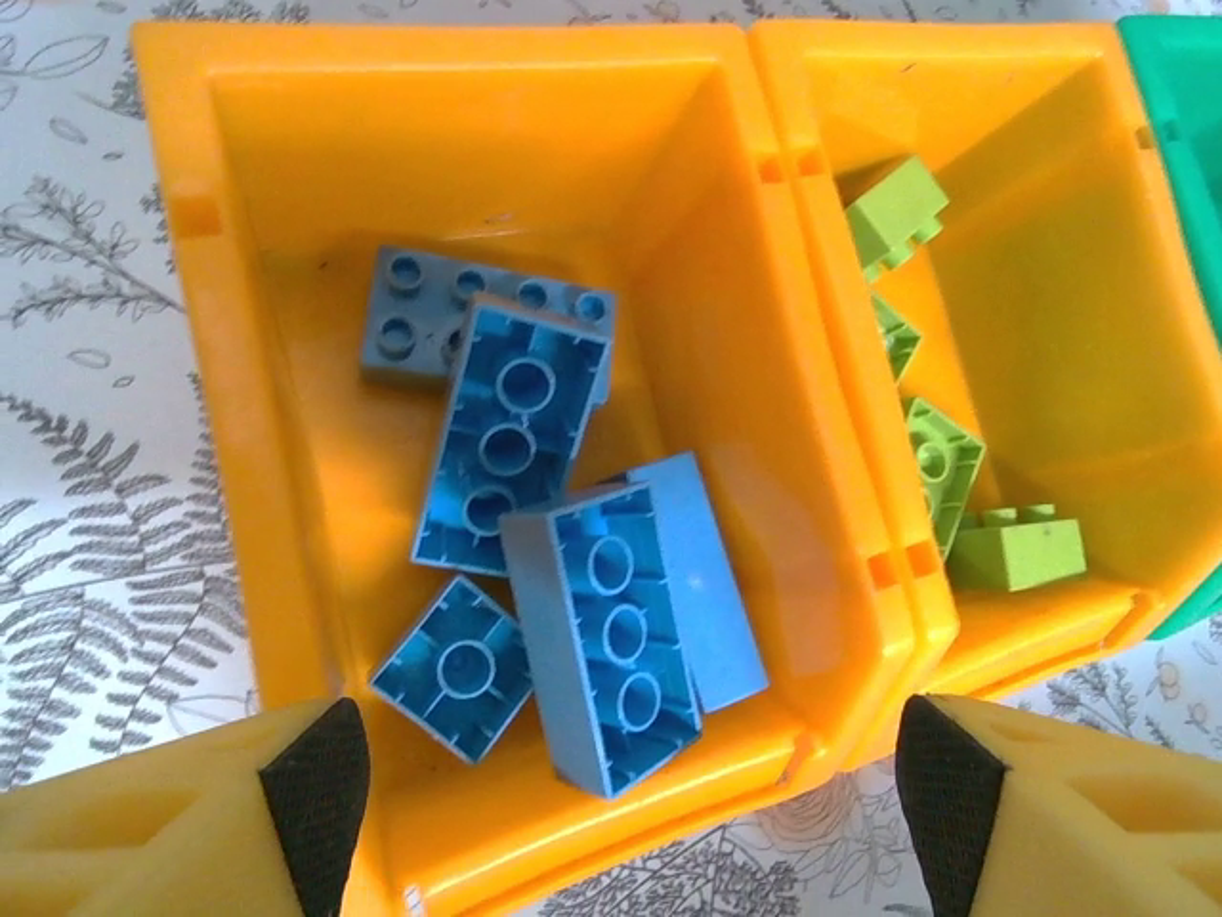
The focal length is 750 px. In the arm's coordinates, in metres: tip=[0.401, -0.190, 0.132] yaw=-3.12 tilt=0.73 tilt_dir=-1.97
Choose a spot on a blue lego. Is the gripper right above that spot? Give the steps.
Blue lego: at (455, 677)
Spot straight below the gripper: (500, 677)
Gap right in the image ≈ -0.010 m
Gap up in the image ≈ 0.001 m
Image right, in the arm's axes = (cos(yaw), sin(yaw)) = (cos(-3.12), sin(-3.12)) = (-1.000, -0.022)
Image up, in the arm's axes = (-sin(yaw), cos(yaw)) = (0.022, -1.000)
Move = gap right · image right + gap up · image up = -0.010 · (-1.000, -0.022) + 0.001 · (0.022, -1.000) = (0.010, -0.001) m
Goal = tip + move = (0.401, -0.190) + (0.010, -0.001) = (0.411, -0.191) m
Length of the move = √(0.010² + (-0.001)²) = 0.010 m
Lined up (within 0.02 m)? 0.010 < 0.02, so yes
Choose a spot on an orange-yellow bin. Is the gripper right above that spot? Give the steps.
Orange-yellow bin: at (604, 157)
Spot straight below the gripper: (500, 677)
Gap right in the image ≈ 0.020 m
Gap up in the image ≈ 0.128 m
Image right, in the arm's axes = (cos(yaw), sin(yaw)) = (cos(-3.12), sin(-3.12)) = (-1.000, -0.022)
Image up, in the arm's axes = (-sin(yaw), cos(yaw)) = (0.022, -1.000)
Move = gap right · image right + gap up · image up = 0.020 · (-1.000, -0.022) + 0.128 · (0.022, -1.000) = (-0.017, -0.128) m
Goal = tip + move = (0.401, -0.190) + (-0.017, -0.128) = (0.384, -0.318) m
Length of the move = √((-0.017)² + (-0.128)²) = 0.129 m
Lined up (within 0.02 m)? 0.129 ≥ 0.02, so no
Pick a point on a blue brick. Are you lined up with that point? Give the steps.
Blue brick: at (527, 367)
Spot straight below the gripper: (500, 677)
Gap right in the image ≈ 0.001 m
Gap up in the image ≈ 0.071 m
Image right, in the arm's axes = (cos(yaw), sin(yaw)) = (cos(-3.12), sin(-3.12)) = (-1.000, -0.022)
Image up, in the arm's axes = (-sin(yaw), cos(yaw)) = (0.022, -1.000)
Move = gap right · image right + gap up · image up = 0.001 · (-1.000, -0.022) + 0.071 · (0.022, -1.000) = (0.001, -0.071) m
Goal = tip + move = (0.401, -0.190) + (0.001, -0.071) = (0.402, -0.261) m
Length of the move = √(0.001² + (-0.071)²) = 0.071 m
Lined up (within 0.02 m)? 0.071 ≥ 0.02, so no
